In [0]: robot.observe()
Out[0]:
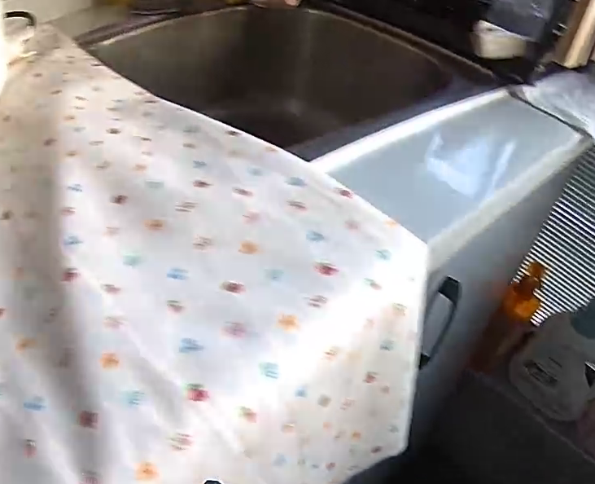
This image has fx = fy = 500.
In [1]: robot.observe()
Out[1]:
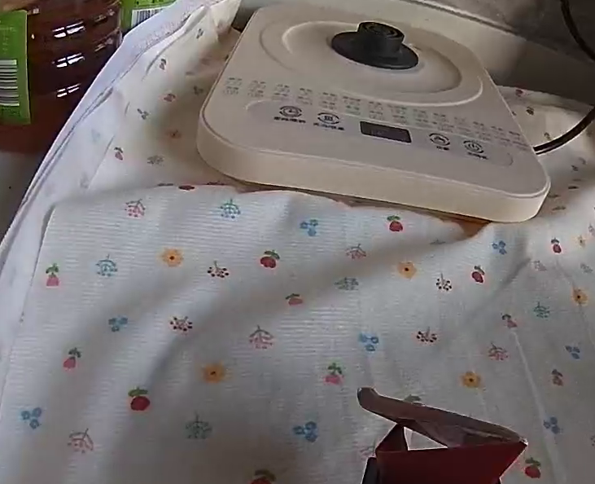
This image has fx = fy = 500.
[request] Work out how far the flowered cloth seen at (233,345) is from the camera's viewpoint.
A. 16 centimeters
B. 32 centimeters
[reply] A. 16 centimeters
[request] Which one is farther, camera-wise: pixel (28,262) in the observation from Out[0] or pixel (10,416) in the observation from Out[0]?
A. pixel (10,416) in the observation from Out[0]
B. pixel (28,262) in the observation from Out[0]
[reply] B. pixel (28,262) in the observation from Out[0]
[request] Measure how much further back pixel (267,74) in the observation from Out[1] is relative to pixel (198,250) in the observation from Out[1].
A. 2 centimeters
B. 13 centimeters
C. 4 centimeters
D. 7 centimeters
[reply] D. 7 centimeters
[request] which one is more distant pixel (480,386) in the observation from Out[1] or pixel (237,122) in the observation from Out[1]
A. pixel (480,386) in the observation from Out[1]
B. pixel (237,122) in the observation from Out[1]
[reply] B. pixel (237,122) in the observation from Out[1]
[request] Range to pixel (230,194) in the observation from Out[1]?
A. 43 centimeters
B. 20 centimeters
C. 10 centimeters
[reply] B. 20 centimeters
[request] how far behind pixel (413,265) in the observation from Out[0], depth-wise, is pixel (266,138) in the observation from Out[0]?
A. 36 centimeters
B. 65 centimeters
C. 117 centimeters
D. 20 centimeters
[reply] A. 36 centimeters
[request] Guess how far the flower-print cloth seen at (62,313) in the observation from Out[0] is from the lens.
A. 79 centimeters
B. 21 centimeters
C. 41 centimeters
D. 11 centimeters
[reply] B. 21 centimeters
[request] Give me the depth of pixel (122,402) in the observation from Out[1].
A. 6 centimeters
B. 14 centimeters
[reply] B. 14 centimeters
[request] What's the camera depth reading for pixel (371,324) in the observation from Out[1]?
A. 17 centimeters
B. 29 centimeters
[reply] A. 17 centimeters
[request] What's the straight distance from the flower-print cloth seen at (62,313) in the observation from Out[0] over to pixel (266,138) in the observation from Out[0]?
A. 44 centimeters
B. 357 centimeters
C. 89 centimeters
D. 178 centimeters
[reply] A. 44 centimeters
